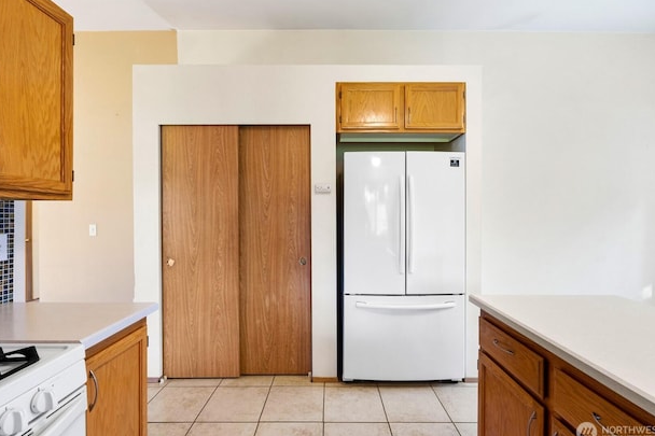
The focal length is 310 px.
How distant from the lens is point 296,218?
8.35 feet

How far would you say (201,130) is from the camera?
2.49m

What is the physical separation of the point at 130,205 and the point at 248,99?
1.64 meters

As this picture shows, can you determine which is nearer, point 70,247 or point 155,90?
point 155,90

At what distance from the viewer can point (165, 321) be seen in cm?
249

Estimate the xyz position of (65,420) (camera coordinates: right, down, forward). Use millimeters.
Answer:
(-773, 597, 926)

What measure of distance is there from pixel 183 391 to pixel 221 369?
29cm

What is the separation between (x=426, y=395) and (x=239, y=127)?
251cm

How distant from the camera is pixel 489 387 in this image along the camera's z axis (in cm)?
140

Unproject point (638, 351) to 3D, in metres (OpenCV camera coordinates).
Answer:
(0.92, 0.39, 0.91)

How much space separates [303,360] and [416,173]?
68.5 inches

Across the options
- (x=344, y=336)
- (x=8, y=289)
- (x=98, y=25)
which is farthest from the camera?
(x=98, y=25)

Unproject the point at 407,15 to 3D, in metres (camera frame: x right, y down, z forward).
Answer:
(0.70, -1.76, 2.70)

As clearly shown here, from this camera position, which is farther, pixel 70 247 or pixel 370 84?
pixel 70 247

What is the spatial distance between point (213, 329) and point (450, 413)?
6.00ft

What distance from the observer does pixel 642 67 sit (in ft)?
9.68

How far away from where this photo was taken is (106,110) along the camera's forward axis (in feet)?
9.94

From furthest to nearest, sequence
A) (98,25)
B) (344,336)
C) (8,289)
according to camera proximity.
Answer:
(98,25) > (344,336) > (8,289)

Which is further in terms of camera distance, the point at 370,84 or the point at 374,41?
the point at 374,41

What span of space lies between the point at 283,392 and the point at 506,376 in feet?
5.41

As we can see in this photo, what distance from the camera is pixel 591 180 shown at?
9.70 ft

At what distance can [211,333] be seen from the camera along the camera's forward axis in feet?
8.16

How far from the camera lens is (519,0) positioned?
8.30 feet
